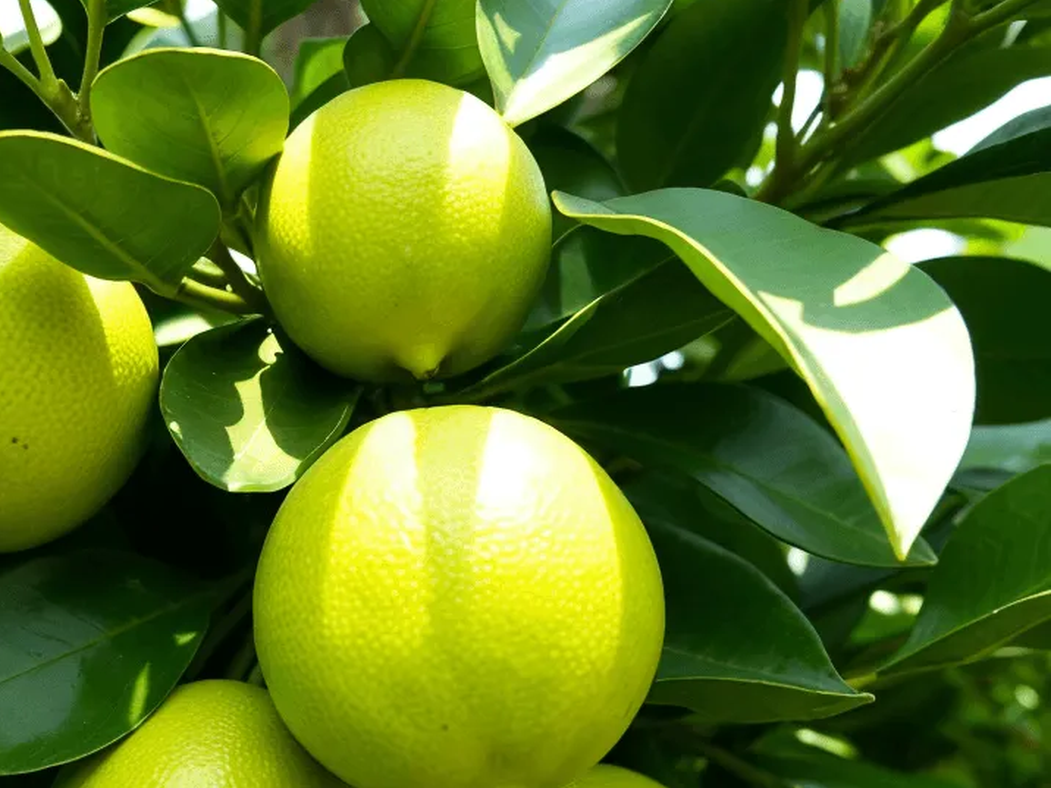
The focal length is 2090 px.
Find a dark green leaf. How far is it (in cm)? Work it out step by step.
Position in the image: (833, 332)
Endpoints: (558, 192), (962, 455)
Size in the image = sqrt((962 - 558)^2 + (455 - 192)^2) = 482 px
Real size: about 6.4 cm
Depth = focal length * real size / size in the image = 2090 * 6.4 / 482 = 27.8 cm
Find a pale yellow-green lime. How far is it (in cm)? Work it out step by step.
Position in the image: (458, 611)
Endpoints: (301, 479), (614, 743)
Size in the image = sqrt((614 - 301)^2 + (743 - 479)^2) = 409 px
Real size: about 5.9 cm
Depth = focal length * real size / size in the image = 2090 * 5.9 / 409 = 30.1 cm
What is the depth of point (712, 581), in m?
0.36
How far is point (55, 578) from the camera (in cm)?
35.4
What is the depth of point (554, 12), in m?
0.37
